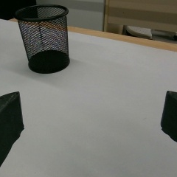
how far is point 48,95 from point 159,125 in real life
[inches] 6 inches
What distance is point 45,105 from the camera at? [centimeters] 23 centimeters
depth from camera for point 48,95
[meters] 0.24 meters
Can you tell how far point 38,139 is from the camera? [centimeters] 18 centimeters
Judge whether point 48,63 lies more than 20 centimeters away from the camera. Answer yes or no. yes
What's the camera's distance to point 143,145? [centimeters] 18 centimeters
